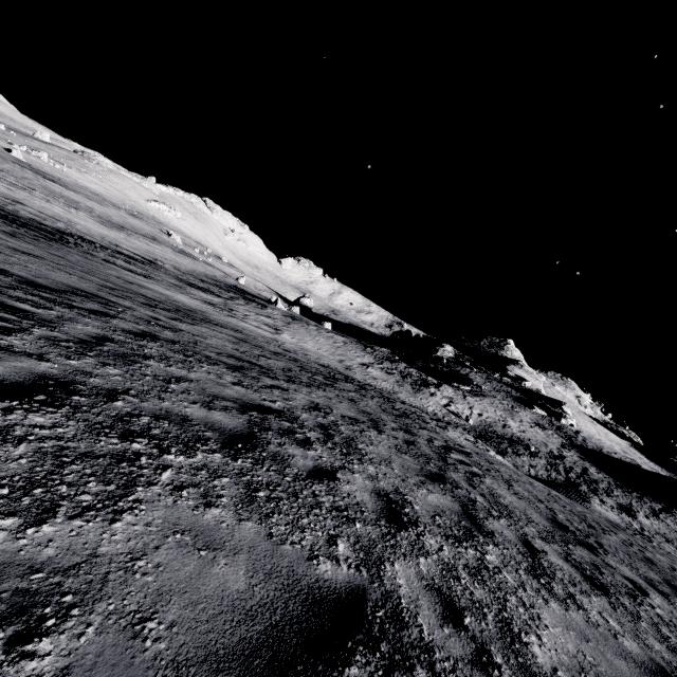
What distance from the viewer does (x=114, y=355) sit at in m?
4.97

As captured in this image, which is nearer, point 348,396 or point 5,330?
point 5,330

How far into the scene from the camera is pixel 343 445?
244 inches

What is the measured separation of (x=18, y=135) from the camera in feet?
241

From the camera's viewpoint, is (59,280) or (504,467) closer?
(59,280)

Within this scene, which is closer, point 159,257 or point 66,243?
point 66,243

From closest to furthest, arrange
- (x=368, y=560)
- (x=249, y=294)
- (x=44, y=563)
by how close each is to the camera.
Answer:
1. (x=44, y=563)
2. (x=368, y=560)
3. (x=249, y=294)

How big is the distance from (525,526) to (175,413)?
7.12 meters

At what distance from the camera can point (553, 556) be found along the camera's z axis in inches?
231

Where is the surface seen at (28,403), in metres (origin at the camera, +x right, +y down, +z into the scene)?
(-2.57, 0.54, 2.80)

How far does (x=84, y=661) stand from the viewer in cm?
133

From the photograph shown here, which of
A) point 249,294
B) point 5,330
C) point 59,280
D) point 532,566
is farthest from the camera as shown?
point 249,294

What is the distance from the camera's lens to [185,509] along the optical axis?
2482mm

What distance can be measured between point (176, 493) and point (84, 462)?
2.22 ft

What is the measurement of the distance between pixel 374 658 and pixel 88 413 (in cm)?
302

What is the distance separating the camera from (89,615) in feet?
4.91

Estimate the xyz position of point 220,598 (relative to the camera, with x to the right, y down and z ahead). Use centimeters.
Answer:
(-66, 146, 190)

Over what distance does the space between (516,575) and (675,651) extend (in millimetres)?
2421

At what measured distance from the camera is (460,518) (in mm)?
5418

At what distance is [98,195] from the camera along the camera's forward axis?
64.8 m

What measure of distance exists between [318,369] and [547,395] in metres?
57.4

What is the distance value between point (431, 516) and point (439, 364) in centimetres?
5037

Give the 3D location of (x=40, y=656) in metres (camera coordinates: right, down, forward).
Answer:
(-1.13, 1.20, 1.28)
